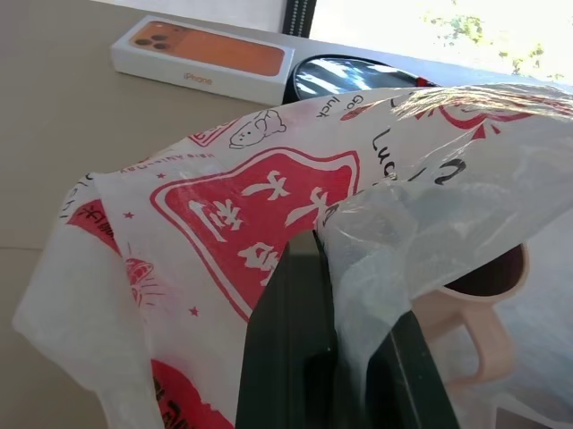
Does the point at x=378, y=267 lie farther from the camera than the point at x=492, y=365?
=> No.
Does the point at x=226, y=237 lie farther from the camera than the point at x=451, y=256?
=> Yes.
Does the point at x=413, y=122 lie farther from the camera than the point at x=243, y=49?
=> No.
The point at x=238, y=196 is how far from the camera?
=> 15.0cm.
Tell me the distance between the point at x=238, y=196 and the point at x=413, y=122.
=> 7.3cm.
